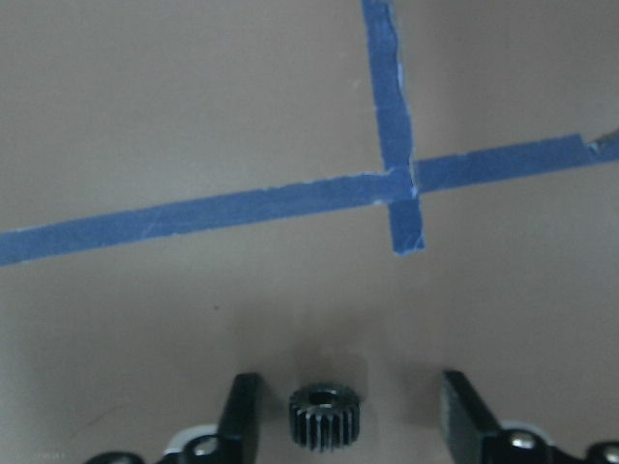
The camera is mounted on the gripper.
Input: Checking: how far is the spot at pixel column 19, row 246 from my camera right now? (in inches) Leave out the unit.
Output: 5.5
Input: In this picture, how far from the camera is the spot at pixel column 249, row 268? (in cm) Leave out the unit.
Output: 14.0
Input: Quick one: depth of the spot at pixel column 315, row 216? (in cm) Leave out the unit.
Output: 13.7
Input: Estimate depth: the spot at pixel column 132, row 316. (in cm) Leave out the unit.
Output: 14.4
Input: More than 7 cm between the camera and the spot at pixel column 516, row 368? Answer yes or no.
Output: Yes
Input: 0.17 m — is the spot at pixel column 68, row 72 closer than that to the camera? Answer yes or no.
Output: Yes
